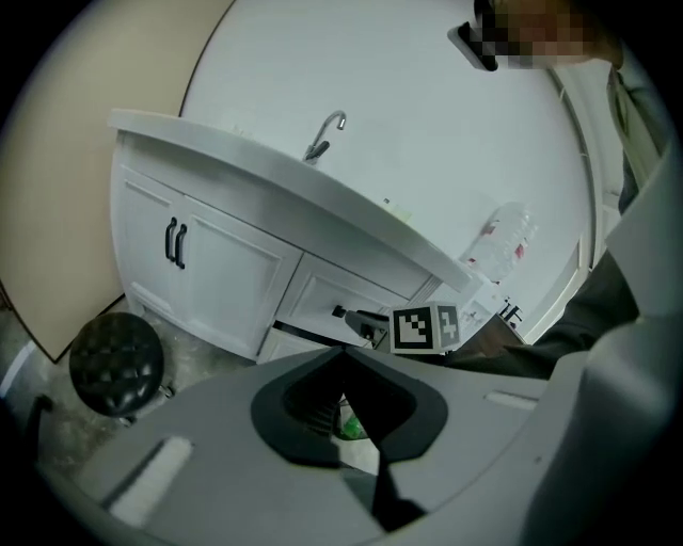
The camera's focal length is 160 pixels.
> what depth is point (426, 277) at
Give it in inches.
14.1 in.
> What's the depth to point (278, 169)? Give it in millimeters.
202 mm.
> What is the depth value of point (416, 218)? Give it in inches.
28.6 in.
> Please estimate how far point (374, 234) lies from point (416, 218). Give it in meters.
0.600 m.
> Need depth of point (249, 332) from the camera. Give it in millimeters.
422 mm.
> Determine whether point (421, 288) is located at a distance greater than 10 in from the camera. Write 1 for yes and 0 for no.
1
